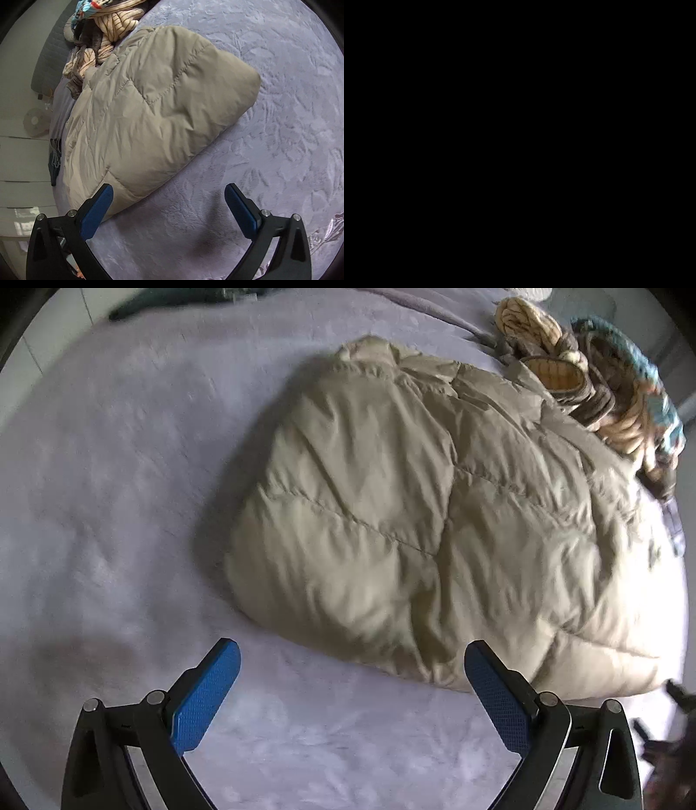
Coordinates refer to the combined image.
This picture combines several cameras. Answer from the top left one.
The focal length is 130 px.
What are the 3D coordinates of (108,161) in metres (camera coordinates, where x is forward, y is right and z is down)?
(0.142, -0.070, 0.018)

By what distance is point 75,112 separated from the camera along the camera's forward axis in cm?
23.1

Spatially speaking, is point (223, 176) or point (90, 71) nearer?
point (223, 176)

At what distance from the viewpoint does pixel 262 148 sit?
4.07 inches

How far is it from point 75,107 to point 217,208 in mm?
333

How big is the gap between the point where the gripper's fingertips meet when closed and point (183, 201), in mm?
36

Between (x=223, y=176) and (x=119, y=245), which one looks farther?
(x=119, y=245)

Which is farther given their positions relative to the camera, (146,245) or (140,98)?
(146,245)

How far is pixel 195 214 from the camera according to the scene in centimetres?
13.5

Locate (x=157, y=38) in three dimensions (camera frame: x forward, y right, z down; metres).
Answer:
(0.123, -0.015, -0.135)

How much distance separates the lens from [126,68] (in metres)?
0.142

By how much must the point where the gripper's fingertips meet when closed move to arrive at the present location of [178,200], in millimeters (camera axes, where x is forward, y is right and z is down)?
(19, 11, 29)

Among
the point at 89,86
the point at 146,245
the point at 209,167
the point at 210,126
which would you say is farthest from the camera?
the point at 89,86

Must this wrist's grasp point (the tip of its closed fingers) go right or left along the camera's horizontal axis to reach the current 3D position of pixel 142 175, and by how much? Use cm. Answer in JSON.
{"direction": "left", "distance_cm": 2.7}

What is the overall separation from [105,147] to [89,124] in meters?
0.077

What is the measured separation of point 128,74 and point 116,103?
0.040 meters

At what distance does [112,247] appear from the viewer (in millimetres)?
229

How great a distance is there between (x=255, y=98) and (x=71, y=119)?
1.125 ft

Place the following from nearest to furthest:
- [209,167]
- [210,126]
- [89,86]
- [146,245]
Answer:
[210,126], [209,167], [146,245], [89,86]

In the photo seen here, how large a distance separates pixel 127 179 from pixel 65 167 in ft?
0.850

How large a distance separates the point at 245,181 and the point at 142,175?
4.02 inches

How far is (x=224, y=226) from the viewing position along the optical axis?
11.5cm

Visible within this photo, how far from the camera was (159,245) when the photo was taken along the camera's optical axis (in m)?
0.158

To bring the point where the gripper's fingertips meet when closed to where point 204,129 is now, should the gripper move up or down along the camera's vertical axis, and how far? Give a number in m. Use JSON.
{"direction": "up", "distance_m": 0.049}

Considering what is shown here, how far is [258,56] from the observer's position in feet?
0.350

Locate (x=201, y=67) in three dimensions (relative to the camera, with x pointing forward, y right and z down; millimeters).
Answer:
(94, 27, -66)

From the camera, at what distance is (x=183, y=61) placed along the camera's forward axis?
0.104 metres
